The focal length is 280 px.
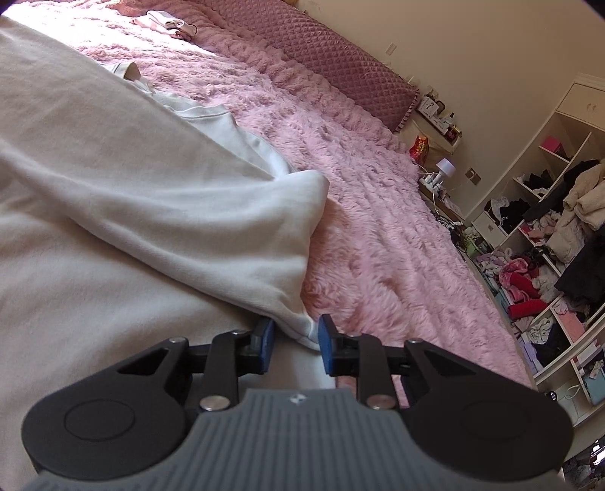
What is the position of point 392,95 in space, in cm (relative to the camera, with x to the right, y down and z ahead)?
(64.9, -110.3, 167.1)

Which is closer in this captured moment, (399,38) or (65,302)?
(65,302)

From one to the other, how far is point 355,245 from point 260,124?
0.266m

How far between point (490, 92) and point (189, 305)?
2722mm

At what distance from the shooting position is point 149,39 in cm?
60.2

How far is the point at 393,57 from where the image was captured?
5.630 ft

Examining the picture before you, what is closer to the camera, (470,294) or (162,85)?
(162,85)

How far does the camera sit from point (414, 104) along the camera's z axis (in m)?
1.718

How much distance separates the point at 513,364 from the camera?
1.020 ft

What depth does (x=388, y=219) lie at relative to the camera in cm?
43.9

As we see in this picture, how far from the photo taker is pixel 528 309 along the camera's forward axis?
1422mm

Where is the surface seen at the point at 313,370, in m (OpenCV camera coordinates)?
(0.007, 0.059, 0.136)

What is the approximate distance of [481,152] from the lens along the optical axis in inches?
81.28

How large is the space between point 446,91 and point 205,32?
184.9 cm

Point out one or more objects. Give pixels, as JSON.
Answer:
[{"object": "fluffy pink blanket", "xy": [378, 233]}]

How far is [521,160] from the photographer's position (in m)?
2.010

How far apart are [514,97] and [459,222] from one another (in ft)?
5.626

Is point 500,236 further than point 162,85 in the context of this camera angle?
Yes
